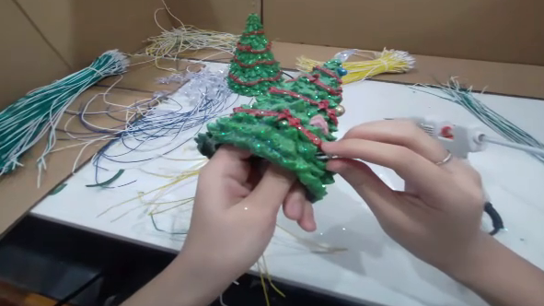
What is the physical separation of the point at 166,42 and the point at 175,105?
289 millimetres

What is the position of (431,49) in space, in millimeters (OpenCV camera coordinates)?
(389, -325, 645)

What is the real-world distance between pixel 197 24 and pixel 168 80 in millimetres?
305

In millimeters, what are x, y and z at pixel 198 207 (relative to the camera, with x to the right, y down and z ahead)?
(-43, 39, 194)

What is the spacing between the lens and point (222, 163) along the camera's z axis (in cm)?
18.9

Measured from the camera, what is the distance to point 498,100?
1.590ft

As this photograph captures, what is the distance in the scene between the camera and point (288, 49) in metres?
0.641

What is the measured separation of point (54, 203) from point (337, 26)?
65.0cm

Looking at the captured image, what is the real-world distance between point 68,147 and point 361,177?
0.360 m

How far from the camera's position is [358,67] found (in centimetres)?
50.8

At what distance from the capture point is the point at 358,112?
1.530 feet

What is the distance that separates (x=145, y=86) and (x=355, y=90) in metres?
0.370

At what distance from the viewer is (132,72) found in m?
0.506

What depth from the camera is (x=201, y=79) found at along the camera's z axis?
0.503m

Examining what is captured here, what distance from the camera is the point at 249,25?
1.253ft

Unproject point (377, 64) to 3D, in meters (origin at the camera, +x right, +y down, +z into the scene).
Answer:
(0.199, -0.214, 0.509)

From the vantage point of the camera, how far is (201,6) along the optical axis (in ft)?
2.007
